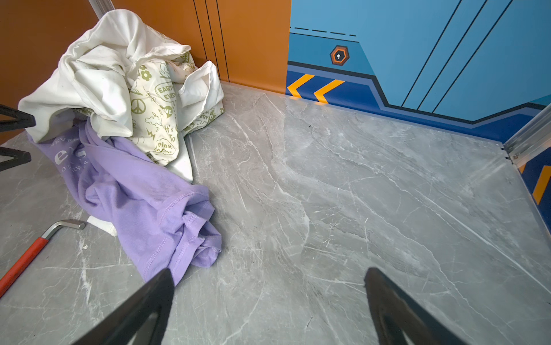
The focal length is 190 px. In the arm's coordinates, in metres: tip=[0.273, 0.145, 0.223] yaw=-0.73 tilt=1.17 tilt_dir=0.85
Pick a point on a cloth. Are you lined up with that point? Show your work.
Cloth: at (159, 212)
Going straight down, the gripper lands at: (270, 317)
Gap right in the picture ≈ -0.167 m
Gap up in the picture ≈ 0.121 m
Picture right, in the arm's axes = (cos(yaw), sin(yaw)) = (cos(-0.73), sin(-0.73)) = (0.745, -0.667)
Picture up, in the arm's axes = (-sin(yaw), cos(yaw)) = (0.667, 0.745)
Move = gap right · picture right + gap up · picture up = -0.167 · (0.745, -0.667) + 0.121 · (0.667, 0.745) = (-0.044, 0.202) m
Target = tip + move = (0.273, 0.145) + (-0.044, 0.202) = (0.229, 0.347) m
Length of the move = √((-0.044)² + 0.202²) = 0.207 m
Lined up (within 0.02 m)? 0.207 ≥ 0.02, so no
